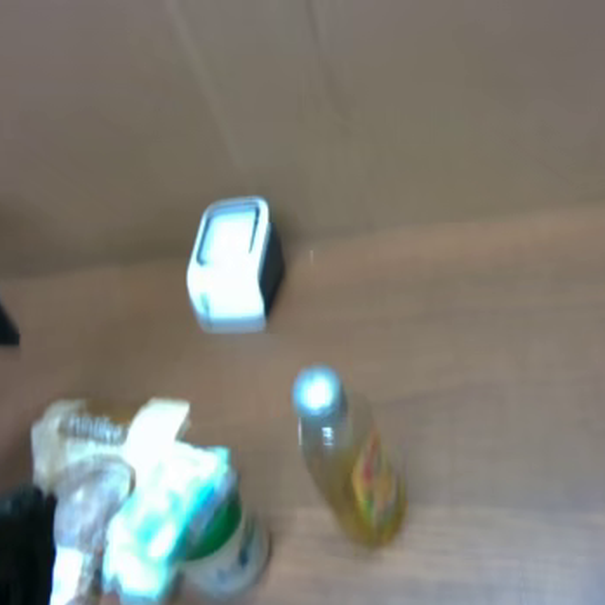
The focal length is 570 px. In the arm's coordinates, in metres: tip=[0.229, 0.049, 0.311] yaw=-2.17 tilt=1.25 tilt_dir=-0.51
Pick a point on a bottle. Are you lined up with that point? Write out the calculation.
Bottle: at (350, 468)
Going straight down, the gripper lands: below the image
Error right in the image ≈ -0.059 m
Error up in the image ≈ 0.148 m
Image right, in the arm's axes = (cos(yaw), sin(yaw)) = (cos(-2.17), sin(-2.17)) = (-0.564, -0.826)
Image up, in the arm's axes = (-sin(yaw), cos(yaw)) = (0.826, -0.564)
Move = error right * image right + error up * image up = -0.059 * (-0.564, -0.826) + 0.148 * (0.826, -0.564) = (0.156, -0.035) m
Target = tip + move = (0.229, 0.049) + (0.156, -0.035) = (0.385, 0.014) m
Length of the move = sqrt(0.156^2 + (-0.035)^2) = 0.160 m
Lined up (within 0.02 m)? 0.160 >= 0.02, so no
